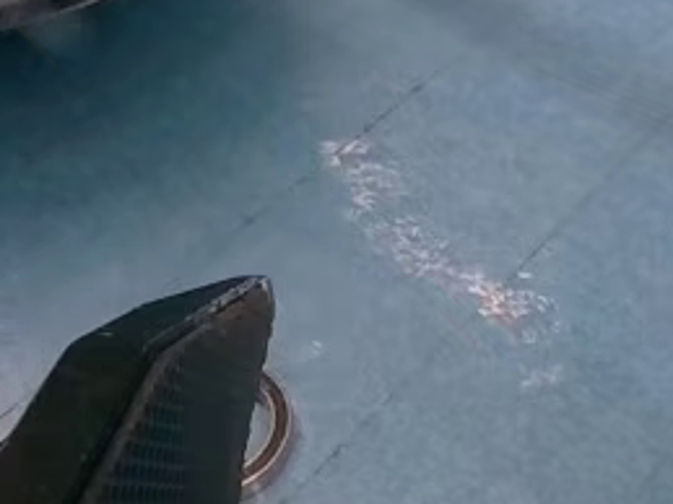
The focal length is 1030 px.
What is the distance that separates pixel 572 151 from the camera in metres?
0.182

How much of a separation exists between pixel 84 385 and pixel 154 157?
0.105 m

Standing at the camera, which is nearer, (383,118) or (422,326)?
(422,326)

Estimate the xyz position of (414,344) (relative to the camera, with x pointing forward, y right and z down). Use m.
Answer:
(0.158, 0.012, 0.014)

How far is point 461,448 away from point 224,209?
5.6 centimetres

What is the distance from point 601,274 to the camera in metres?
0.166

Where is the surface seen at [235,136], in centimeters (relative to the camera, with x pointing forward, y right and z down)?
(18.3, -1.7, -2.0)

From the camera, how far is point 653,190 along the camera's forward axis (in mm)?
177

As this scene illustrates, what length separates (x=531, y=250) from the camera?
0.553 ft

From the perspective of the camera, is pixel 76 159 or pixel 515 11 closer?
pixel 76 159

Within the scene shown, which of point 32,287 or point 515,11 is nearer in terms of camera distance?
point 32,287

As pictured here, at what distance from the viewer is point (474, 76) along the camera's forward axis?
0.193 m

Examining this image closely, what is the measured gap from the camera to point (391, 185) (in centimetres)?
17.7

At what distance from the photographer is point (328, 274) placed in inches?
6.53

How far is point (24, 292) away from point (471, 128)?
79 mm

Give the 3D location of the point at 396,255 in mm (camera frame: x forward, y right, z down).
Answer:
(168, 10, 0)

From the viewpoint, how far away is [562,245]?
16.9cm

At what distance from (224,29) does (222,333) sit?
118mm

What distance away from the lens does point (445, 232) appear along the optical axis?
0.560ft

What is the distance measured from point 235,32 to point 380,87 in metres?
0.031

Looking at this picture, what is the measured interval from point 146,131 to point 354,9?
0.049 m
